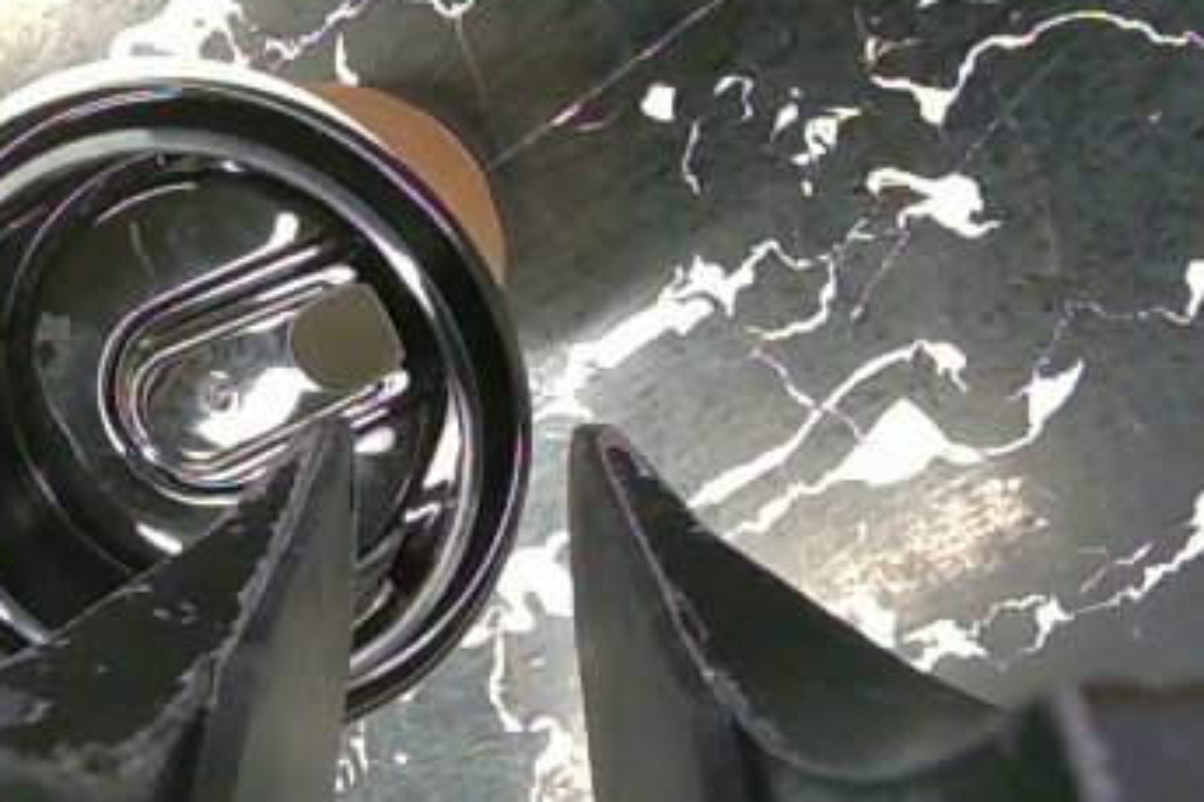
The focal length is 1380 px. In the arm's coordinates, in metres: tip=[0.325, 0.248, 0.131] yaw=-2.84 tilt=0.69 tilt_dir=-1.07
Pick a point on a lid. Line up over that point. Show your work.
Lid: pixel (288, 306)
Going straight down, the gripper lands at: (487, 395)
Offset right in the image ≈ -0.028 m
Offset up in the image ≈ 0.009 m
Image right, in the arm's axes = (cos(yaw), sin(yaw)) = (cos(-2.84), sin(-2.84)) = (-0.955, -0.297)
Image up, in the arm's axes = (-sin(yaw), cos(yaw)) = (0.297, -0.955)
Move = offset right * image right + offset up * image up = -0.028 * (-0.955, -0.297) + 0.009 * (0.297, -0.955) = (0.029, 0.000) m
New position = tip + move = (0.325, 0.248) + (0.029, 0.000) = (0.354, 0.248) m
Distance to move = sqrt(0.029^2 + 0.000^2) = 0.029 m
Lined up already (within 0.02 m)? 0.029 >= 0.02, so no
